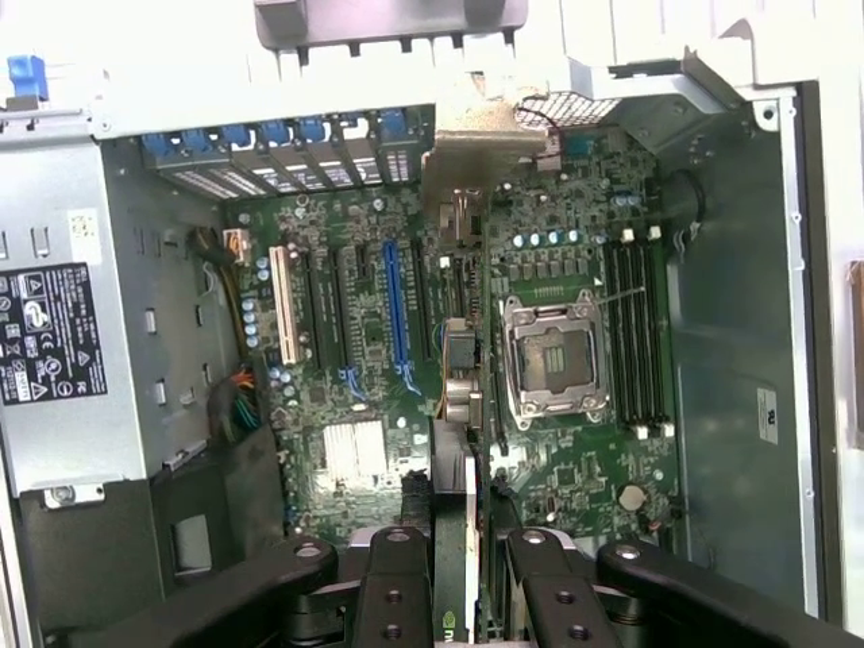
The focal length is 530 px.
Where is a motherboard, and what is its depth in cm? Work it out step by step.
Position in the image: (355, 284)
Opposite edges: (261, 363), (667, 327)
Apparent size = sqrt((667 - 261)^2 + (363 - 327)^2) = 408 px
Actual size ≈ 31.0 cm
Distance = focal length * actual size / apparent size = 530 * 31.0 / 408 = 40.3 cm
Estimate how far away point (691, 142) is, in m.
0.32
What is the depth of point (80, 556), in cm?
25.9
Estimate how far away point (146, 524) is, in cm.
25.9
